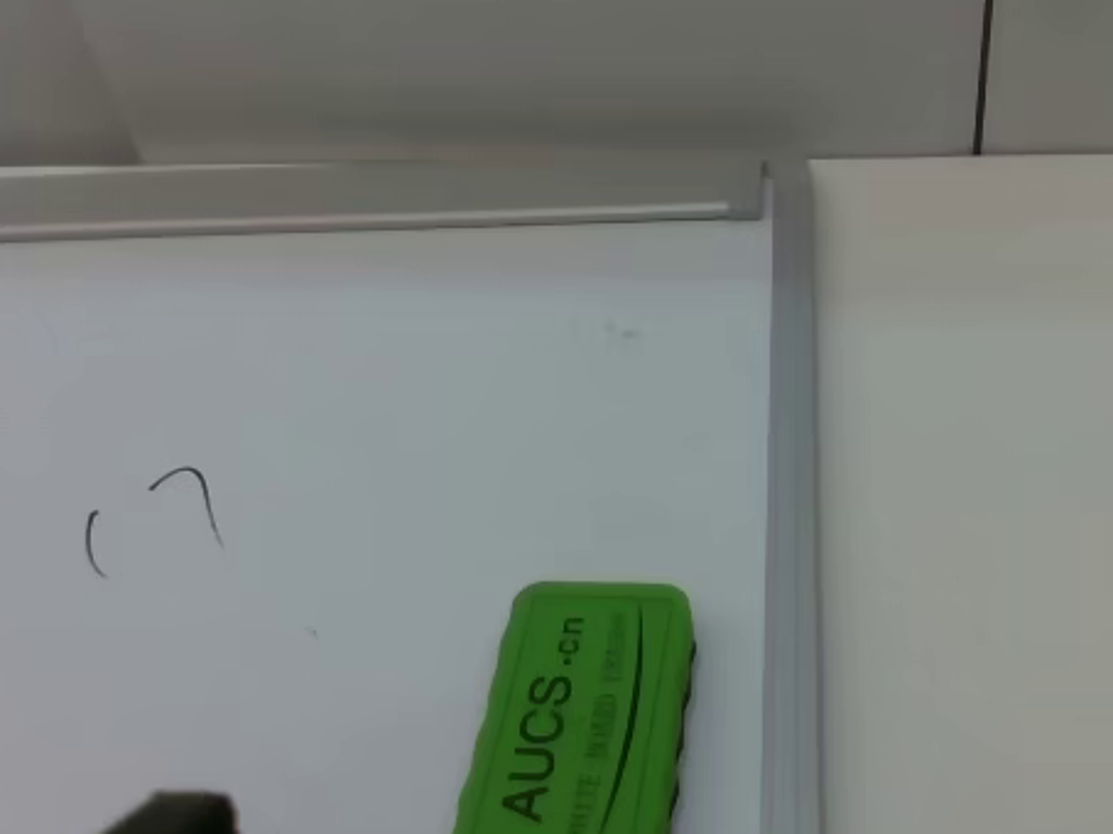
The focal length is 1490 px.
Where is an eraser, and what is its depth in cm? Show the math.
Position in the image: (577, 749)
Edge pixels: (477, 739), (676, 768)
Size in the image = √((676 - 477)² + (768 - 739)²) = 201 px
Actual size ≈ 5.9 cm
Distance from the camera = focal length × actual size / size in the image = 1490 × 5.9 / 201 = 43.7 cm
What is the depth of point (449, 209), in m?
0.650
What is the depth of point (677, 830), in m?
0.431
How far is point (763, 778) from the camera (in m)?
0.441
